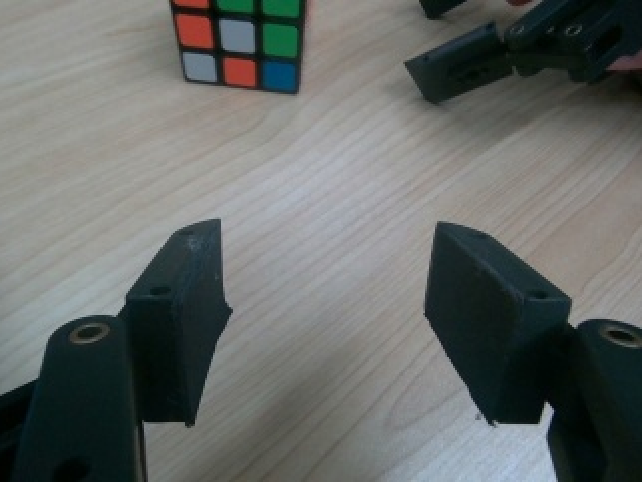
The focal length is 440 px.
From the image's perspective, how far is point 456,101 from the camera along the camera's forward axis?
0.216 m

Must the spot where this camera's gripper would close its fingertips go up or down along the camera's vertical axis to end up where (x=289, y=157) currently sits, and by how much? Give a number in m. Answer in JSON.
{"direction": "up", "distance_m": 0.044}

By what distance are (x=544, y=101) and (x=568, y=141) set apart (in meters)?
0.026

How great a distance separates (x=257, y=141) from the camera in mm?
191

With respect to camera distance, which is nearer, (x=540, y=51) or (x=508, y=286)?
(x=508, y=286)

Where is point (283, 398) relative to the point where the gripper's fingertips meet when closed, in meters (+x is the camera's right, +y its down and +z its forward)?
(-0.013, 0.043, 0.025)

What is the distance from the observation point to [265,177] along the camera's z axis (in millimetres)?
182

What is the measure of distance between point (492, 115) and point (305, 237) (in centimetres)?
11.4

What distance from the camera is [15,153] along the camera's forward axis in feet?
0.574

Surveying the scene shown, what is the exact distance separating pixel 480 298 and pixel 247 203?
0.363 ft

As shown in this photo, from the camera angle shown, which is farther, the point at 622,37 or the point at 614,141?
the point at 614,141

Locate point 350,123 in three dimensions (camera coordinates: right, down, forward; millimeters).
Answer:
(13, -54, 202)

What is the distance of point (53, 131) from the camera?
183mm

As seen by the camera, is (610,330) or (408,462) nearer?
(610,330)

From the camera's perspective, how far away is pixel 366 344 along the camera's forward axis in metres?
0.151

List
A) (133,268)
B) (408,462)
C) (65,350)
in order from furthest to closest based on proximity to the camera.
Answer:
1. (133,268)
2. (408,462)
3. (65,350)

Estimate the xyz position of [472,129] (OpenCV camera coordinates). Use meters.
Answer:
(0.070, -0.052, 0.207)

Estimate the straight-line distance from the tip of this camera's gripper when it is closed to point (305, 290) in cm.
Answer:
4.6

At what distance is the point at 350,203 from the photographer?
17.9 cm

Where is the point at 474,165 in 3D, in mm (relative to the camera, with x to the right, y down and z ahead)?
(67, -33, 196)

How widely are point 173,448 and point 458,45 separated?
185 mm

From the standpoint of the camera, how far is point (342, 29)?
0.777 ft

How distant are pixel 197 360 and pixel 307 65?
0.178m

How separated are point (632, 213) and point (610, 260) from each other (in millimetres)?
29

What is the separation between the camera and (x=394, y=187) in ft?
0.610

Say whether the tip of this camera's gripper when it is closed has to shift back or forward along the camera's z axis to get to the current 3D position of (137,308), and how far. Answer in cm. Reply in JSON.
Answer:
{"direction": "back", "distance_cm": 4.5}

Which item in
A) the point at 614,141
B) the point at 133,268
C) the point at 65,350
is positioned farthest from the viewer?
the point at 614,141
